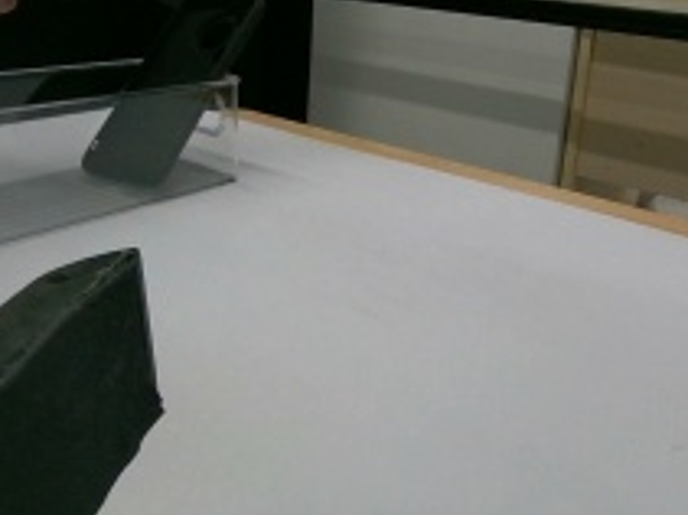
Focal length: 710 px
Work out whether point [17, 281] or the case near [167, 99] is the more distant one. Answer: The case near [167, 99].
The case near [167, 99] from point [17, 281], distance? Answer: About 15.0 cm.
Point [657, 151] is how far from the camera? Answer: About 144.6 cm.
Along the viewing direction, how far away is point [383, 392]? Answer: About 28.2 cm.
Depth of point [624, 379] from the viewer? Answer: About 29.1 cm.
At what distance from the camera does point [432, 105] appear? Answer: About 173.0 cm.
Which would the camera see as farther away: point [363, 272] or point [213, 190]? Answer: Point [213, 190].
